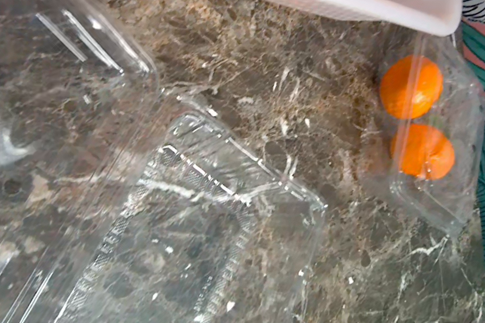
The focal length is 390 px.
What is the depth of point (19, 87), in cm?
21.7
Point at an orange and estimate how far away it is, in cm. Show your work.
Position in the image: (407, 104)
Opposite edges: (389, 68), (431, 105)
Span in the image = √((431 - 389)² + (105 - 68)²) = 56 px
Actual span ≈ 5.5 cm
Depth = focal length × actual span / span in the image = 390 × 5.5 / 56 = 38.3 cm
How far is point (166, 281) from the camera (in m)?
0.263
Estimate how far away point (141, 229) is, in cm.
25.5
